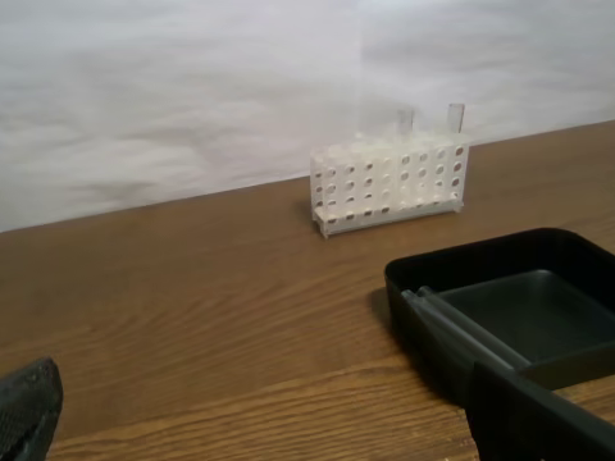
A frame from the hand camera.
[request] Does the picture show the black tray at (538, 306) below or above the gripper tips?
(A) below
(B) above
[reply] (B)
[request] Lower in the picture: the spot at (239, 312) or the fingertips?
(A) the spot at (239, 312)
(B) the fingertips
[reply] (B)
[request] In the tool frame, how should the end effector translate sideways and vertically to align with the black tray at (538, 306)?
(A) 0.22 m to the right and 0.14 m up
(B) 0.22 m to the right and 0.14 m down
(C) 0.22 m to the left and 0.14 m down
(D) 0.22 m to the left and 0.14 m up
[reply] (B)
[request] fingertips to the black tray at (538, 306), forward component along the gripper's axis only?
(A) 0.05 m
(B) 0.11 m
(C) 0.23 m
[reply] (C)
